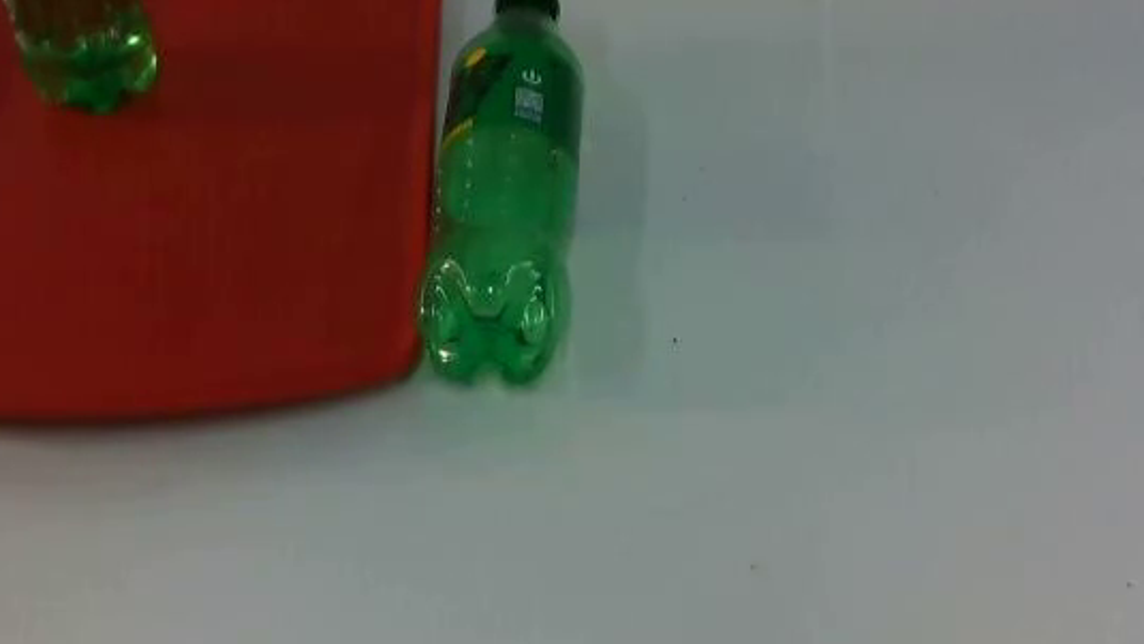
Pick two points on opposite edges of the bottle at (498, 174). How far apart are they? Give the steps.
True span ~ 5.6 cm
Endpoints: (439, 171), (575, 180)
Span in pixels = sqrt((575 - 439)**2 + (180 - 171)**2) = 136 px
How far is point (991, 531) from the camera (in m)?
0.460
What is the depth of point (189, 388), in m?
0.492
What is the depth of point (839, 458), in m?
0.484
